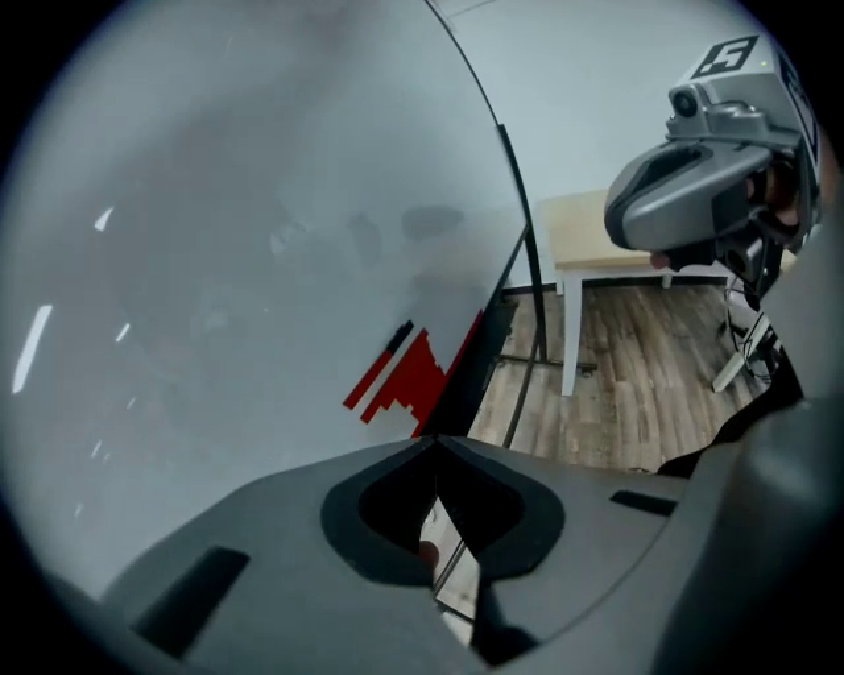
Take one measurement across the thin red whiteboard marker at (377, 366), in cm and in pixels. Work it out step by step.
Actual span ~ 9.3 cm
Endpoints: (347, 407), (410, 322)
Span in pixels = sqrt((410 - 347)**2 + (407 - 322)**2) = 106 px
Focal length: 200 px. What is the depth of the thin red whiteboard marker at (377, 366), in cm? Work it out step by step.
Distance = focal length * actual span / span in pixels = 200 * 9.3 / 106 = 17.5 cm
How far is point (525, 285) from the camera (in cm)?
151.1
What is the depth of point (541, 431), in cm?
83.2
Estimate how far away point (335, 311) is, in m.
0.131
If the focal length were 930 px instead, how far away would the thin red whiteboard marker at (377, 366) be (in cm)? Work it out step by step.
Distance = focal length * actual span / span in pixels = 930 * 9.3 / 106 = 81.6 cm
